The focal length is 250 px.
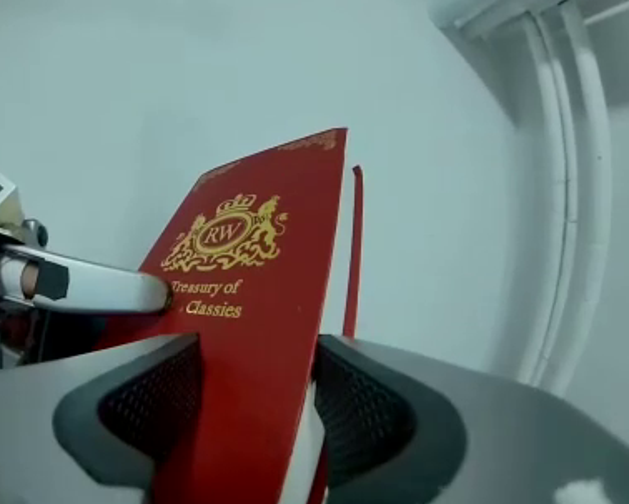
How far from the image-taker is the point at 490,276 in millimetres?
1253

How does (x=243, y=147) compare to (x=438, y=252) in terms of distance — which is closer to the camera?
(x=243, y=147)

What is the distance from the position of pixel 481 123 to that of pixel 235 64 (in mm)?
1161

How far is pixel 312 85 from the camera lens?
30.39 inches

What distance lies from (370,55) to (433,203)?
649 millimetres

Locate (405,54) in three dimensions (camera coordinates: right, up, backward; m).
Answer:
(0.422, 0.808, -0.871)

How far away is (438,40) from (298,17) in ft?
2.277

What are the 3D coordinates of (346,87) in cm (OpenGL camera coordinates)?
(14.0, 59.3, -81.5)

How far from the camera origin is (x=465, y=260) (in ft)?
3.800

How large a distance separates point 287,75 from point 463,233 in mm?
1008

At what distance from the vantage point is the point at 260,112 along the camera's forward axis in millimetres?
733

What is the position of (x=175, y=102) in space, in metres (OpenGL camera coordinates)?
(-0.431, 0.477, -0.632)

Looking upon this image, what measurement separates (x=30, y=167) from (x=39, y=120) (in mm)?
171

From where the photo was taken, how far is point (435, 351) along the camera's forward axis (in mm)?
1218

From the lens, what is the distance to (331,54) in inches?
30.35

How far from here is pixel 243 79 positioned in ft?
2.264

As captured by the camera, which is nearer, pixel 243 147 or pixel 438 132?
pixel 243 147

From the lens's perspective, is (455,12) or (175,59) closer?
(175,59)

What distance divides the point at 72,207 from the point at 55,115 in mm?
337

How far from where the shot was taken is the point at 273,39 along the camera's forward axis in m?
0.691

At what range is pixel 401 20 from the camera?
0.839 m
